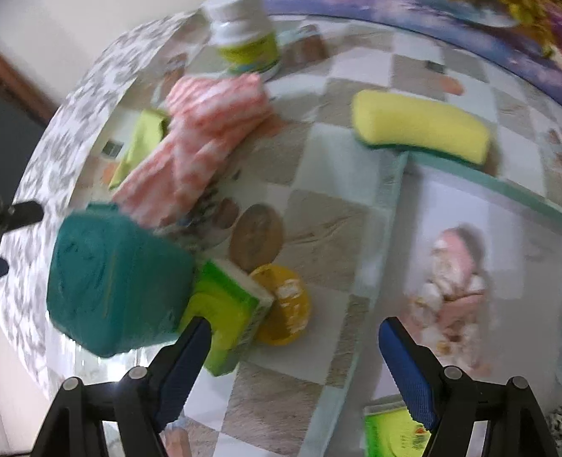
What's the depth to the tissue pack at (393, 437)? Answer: 108 millimeters
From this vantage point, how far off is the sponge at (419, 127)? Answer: 139 millimeters
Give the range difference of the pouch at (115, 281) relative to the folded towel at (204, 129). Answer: -82 millimeters
